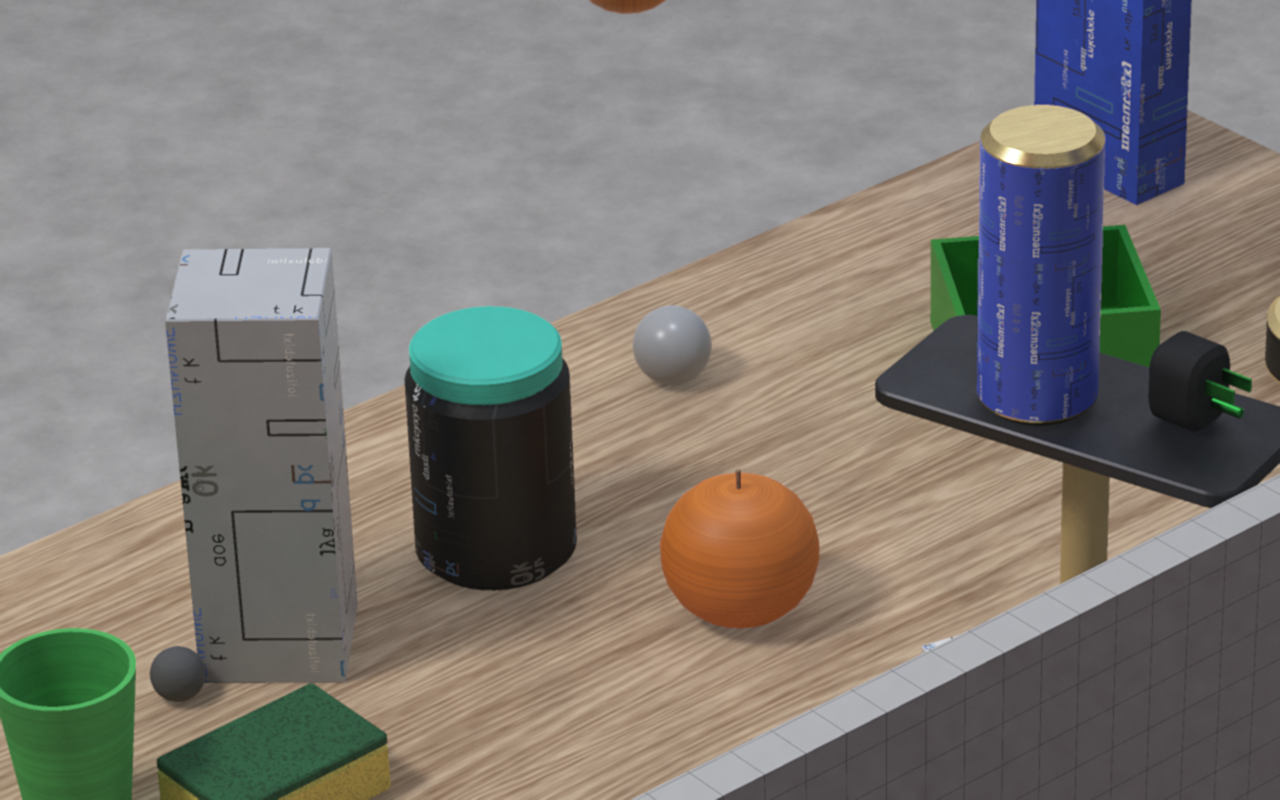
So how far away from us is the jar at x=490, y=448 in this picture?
219 centimeters
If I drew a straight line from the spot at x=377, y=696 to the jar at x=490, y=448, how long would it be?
13 centimeters
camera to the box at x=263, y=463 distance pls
211 centimeters
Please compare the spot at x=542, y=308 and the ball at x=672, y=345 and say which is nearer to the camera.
the ball at x=672, y=345
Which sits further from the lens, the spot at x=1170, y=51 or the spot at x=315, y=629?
the spot at x=1170, y=51
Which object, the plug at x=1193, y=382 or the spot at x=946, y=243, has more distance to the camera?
the spot at x=946, y=243
